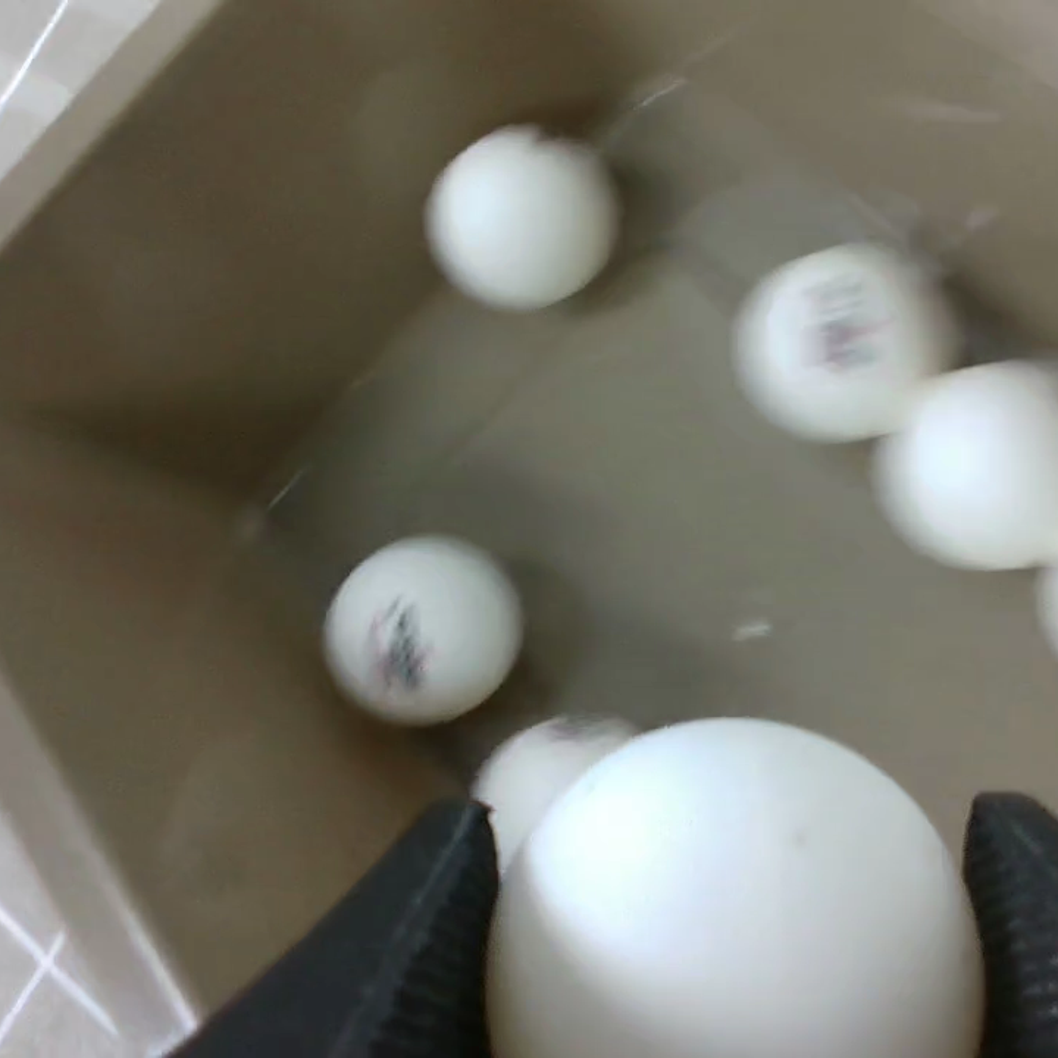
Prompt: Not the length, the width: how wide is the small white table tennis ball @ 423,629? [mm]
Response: 43 millimetres.

